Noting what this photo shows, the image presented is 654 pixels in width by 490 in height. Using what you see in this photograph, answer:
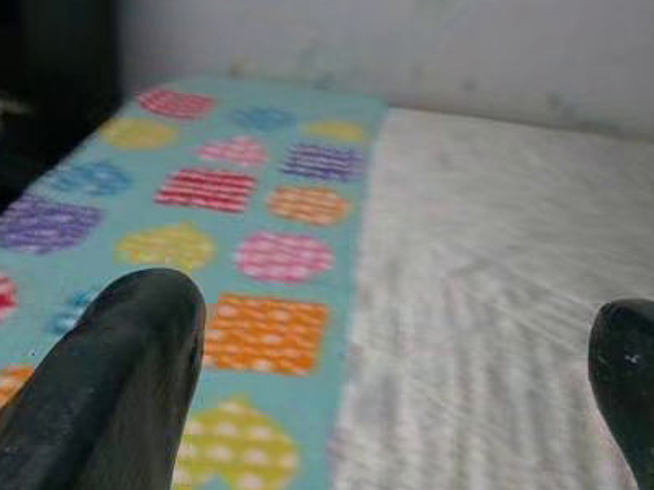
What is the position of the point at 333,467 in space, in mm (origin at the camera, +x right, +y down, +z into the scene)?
(6, 190, 558)

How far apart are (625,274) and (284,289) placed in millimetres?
474

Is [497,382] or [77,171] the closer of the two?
[497,382]

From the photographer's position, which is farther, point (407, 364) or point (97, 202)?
point (97, 202)

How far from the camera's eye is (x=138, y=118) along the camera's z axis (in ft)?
3.959

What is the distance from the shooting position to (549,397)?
0.663 m

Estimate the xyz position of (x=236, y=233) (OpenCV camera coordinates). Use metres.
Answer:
(-0.120, -0.013, 0.904)

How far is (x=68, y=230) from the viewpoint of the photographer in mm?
868

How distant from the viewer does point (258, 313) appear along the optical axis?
749 mm

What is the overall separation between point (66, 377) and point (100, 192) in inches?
37.30

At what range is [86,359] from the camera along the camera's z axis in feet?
0.239

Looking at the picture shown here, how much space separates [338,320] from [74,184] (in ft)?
1.551

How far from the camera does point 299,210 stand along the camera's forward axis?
97.8 centimetres

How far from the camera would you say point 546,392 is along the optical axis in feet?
2.200

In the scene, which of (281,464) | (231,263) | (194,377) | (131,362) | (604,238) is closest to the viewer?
(131,362)

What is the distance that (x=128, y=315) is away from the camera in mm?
84

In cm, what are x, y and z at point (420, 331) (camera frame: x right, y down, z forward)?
(10.6, 10.0, 74.7)

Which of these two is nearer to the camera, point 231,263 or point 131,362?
point 131,362

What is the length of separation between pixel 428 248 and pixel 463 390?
29.1cm

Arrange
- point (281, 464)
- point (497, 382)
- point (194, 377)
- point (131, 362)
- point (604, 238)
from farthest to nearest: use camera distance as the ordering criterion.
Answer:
point (604, 238) > point (497, 382) > point (281, 464) > point (194, 377) > point (131, 362)

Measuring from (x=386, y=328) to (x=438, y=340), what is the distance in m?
0.060

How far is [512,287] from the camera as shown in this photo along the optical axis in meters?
0.847

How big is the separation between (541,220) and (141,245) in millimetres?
596
